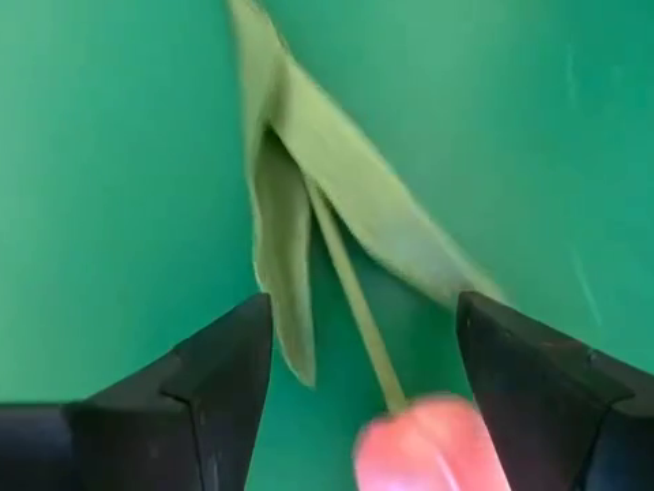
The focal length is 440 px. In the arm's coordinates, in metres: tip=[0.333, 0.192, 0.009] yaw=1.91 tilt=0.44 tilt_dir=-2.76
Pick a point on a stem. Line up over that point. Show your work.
Stem: pixel (359, 311)
Spot straight below the gripper: (358, 315)
Error right in the image: about 0.000 m
Error up in the image: about 0.001 m
Image right, in the arm's axes = (cos(yaw), sin(yaw)) = (cos(1.91), sin(1.91)) = (-0.333, 0.943)
Image up, in the arm's axes = (-sin(yaw), cos(yaw)) = (-0.943, -0.333)
Move = error right * image right + error up * image up = 0.000 * (-0.333, 0.943) + 0.001 * (-0.943, -0.333) = (-0.001, 0.000) m
Goal = tip + move = (0.333, 0.192) + (-0.001, 0.000) = (0.332, 0.192) m
Distance to move = sqrt((-0.001)^2 + 0.000^2) = 0.001 m
Lined up already (within 0.02 m)? 0.001 < 0.02, so yes
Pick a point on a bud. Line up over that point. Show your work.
Bud: pixel (431, 443)
Spot straight below the gripper: (358, 315)
Error right in the image: about 0.017 m
Error up in the image: about -0.029 m
Image right, in the arm's axes = (cos(yaw), sin(yaw)) = (cos(1.91), sin(1.91)) = (-0.333, 0.943)
Image up, in the arm's axes = (-sin(yaw), cos(yaw)) = (-0.943, -0.333)
Move = error right * image right + error up * image up = 0.017 * (-0.333, 0.943) + (-0.029) * (-0.943, -0.333) = (0.022, 0.026) m
Goal = tip + move = (0.333, 0.192) + (0.022, 0.026) = (0.355, 0.218) m
Distance to move = sqrt(0.022^2 + 0.026^2) = 0.034 m
Lined up already (within 0.02 m)? 0.034 >= 0.02, so no
